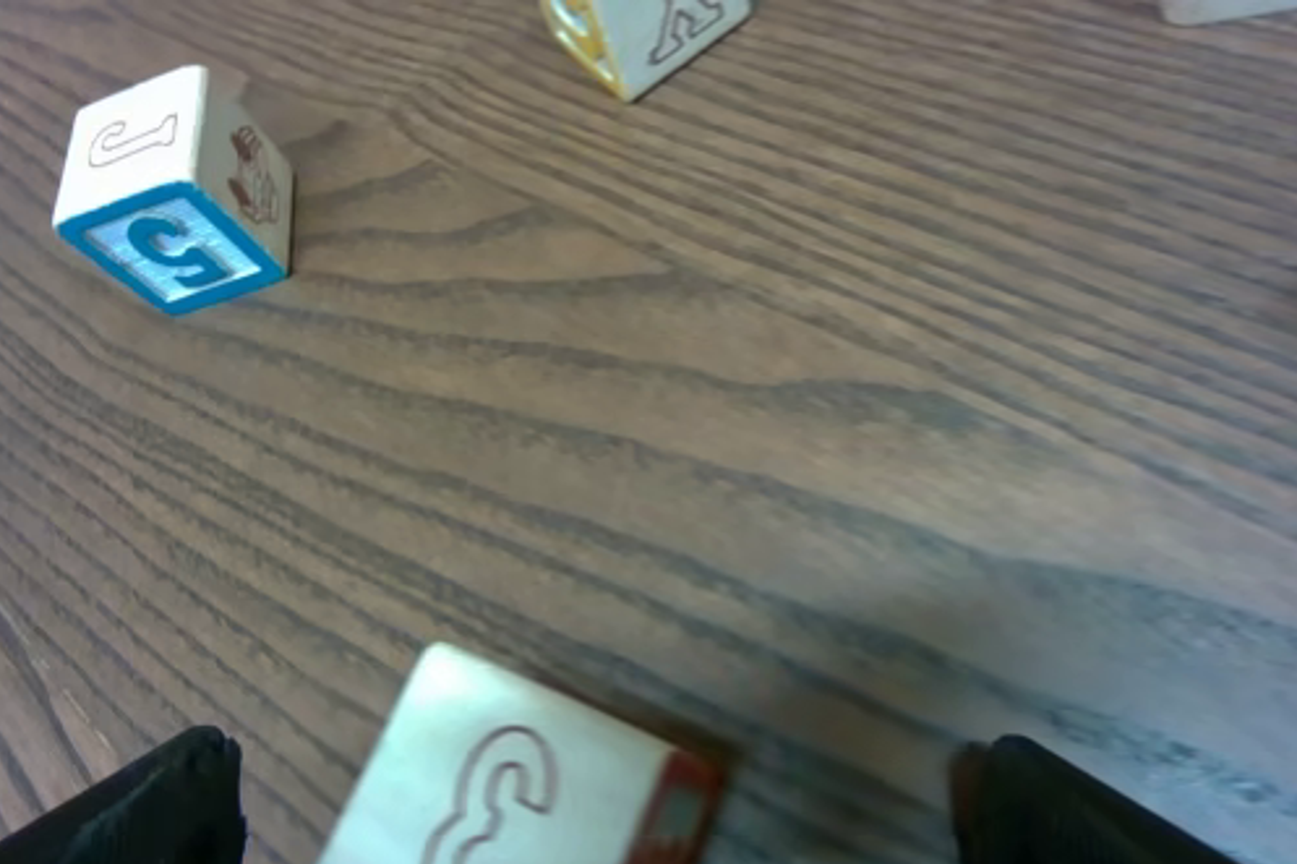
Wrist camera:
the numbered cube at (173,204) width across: 4.3 cm
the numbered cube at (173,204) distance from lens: 15.1 cm
